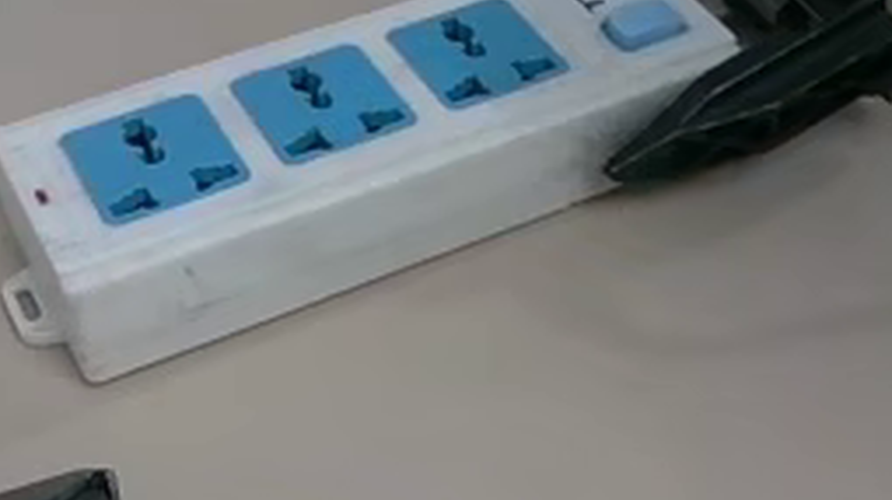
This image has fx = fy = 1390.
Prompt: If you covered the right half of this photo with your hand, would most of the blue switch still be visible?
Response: no

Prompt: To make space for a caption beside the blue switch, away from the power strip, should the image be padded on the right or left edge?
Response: right

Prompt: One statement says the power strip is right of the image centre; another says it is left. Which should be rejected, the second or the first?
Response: the first

